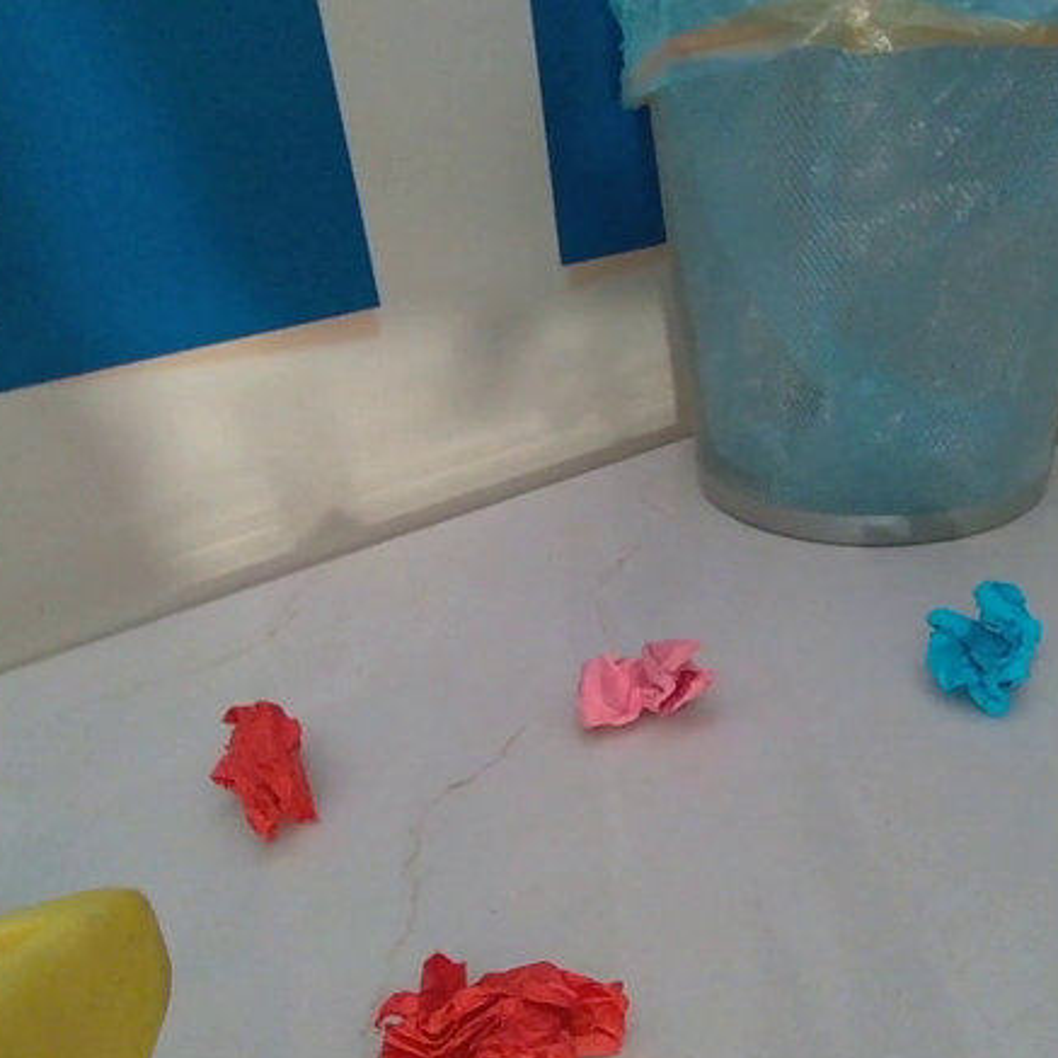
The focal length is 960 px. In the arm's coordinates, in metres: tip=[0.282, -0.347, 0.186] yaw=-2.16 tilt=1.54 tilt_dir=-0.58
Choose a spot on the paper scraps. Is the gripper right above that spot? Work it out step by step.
Paper scraps: pixel (507, 1030)
Spot straight below the gripper: below the image
Error right in the image ≈ -0.046 m
Error up in the image ≈ 0.105 m
Image right, in the arm's axes = (cos(yaw), sin(yaw)) = (cos(-2.16), sin(-2.16)) = (-0.556, -0.831)
Image up, in the arm's axes = (-sin(yaw), cos(yaw)) = (0.831, -0.556)
Move = error right × image right + error up × image up = -0.046 × (-0.556, -0.831) + 0.105 × (0.831, -0.556) = (0.113, -0.020) m
Goal = tip + move = (0.282, -0.347) + (0.113, -0.020) = (0.395, -0.367) m
Distance to move = √(0.113² + (-0.020)²) = 0.115 m
Lined up (within 0.02 m)? 0.115 ≥ 0.02, so no
